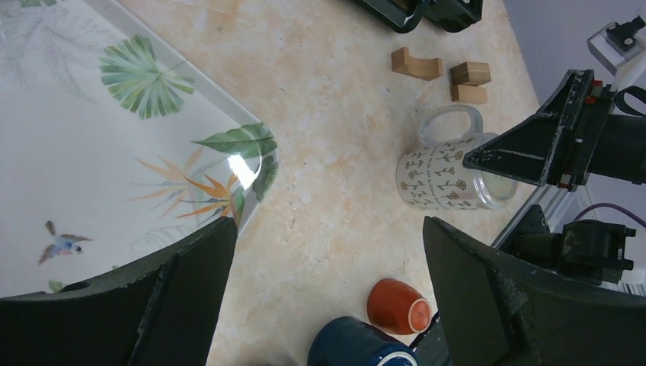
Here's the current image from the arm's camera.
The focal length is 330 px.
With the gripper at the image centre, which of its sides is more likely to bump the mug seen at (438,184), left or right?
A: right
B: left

A

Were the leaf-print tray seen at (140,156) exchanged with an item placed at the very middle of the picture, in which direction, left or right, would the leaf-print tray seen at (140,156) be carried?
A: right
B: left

A

